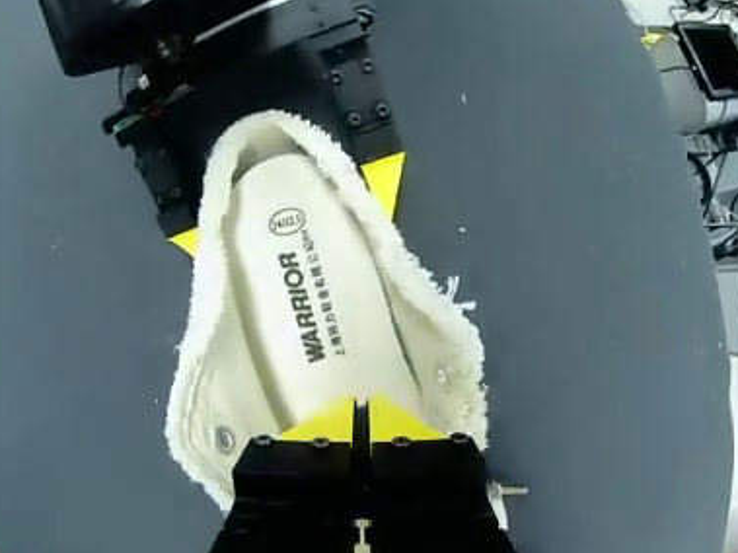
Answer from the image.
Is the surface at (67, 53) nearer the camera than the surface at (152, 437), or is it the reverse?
Should be the surface at (67, 53).
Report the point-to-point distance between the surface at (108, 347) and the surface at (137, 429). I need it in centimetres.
Around 5.2 cm, point to point.
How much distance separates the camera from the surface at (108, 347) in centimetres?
The depth is 20.8 cm.
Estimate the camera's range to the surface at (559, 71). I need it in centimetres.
Depth: 20.2 cm.
